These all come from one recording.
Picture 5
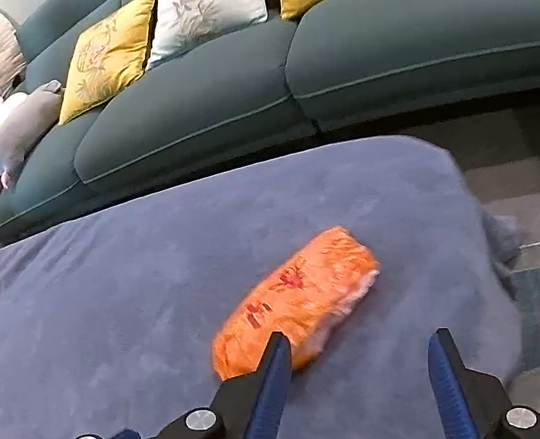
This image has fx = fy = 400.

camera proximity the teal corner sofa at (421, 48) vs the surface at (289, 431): the surface at (289, 431)
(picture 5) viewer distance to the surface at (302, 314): 26 cm
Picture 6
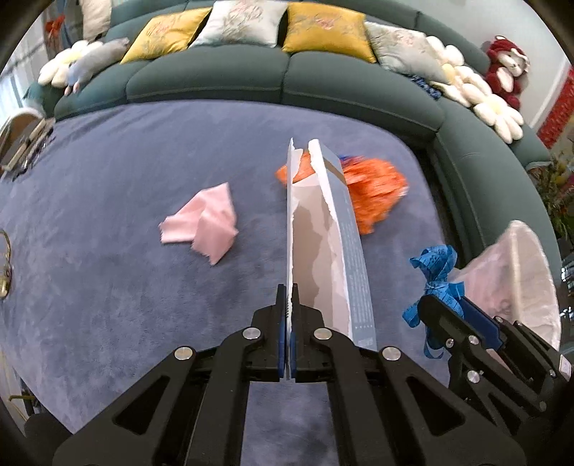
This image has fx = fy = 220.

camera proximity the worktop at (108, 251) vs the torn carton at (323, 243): the torn carton
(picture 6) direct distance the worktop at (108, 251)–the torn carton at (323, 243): 24 cm
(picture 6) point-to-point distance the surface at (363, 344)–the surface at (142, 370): 19 cm
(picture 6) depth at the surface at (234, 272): 21 cm
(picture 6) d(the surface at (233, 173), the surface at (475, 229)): 71 cm
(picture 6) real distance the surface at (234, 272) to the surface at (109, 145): 34 cm
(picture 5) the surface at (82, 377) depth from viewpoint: 37 cm
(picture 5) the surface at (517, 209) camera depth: 75 cm
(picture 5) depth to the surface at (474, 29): 65 cm
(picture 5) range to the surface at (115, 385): 34 cm
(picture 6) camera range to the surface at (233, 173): 27 cm
